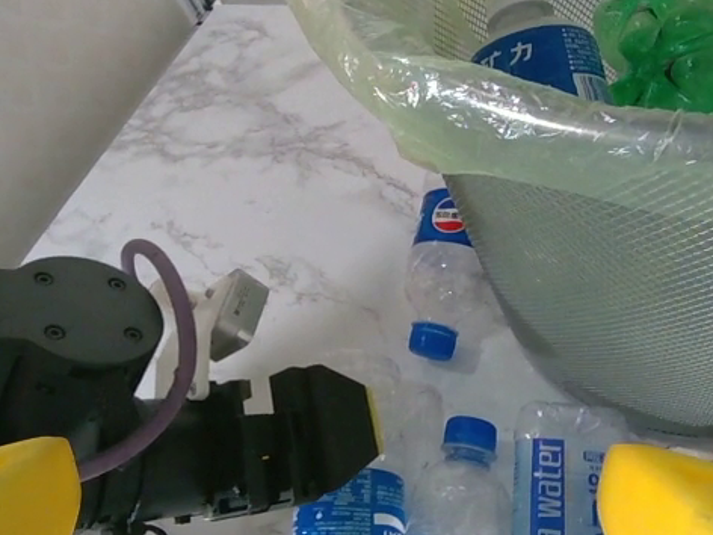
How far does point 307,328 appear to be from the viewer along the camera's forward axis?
46.5 centimetres

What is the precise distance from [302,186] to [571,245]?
0.376 meters

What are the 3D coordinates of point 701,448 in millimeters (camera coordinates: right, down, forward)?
(191, 100, 338)

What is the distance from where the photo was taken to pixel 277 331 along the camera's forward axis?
0.473m

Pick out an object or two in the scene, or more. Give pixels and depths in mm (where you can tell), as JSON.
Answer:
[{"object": "soda water bottle", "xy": [555, 513]}, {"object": "blue-labelled bottle", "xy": [540, 44], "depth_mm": 265}, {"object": "Pepsi-labelled bottle", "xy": [449, 272], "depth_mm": 403}, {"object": "bin", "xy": [456, 103], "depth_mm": 143}]

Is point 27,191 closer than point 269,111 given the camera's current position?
No

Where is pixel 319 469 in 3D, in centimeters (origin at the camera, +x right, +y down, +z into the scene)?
(-1.8, 9.5, 28.4)

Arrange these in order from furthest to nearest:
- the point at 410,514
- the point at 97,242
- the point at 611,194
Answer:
the point at 97,242 → the point at 410,514 → the point at 611,194

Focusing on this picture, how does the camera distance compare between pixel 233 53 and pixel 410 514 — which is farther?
pixel 233 53

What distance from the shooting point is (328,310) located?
46.7 cm

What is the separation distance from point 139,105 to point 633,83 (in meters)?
0.654

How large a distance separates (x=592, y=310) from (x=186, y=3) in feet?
2.546

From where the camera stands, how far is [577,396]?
35.9 centimetres

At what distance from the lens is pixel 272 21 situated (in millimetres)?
703

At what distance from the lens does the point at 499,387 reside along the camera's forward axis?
39.4 cm

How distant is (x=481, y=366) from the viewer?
0.405 m

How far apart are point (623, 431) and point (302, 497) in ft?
0.554

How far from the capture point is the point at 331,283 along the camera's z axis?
0.480 metres
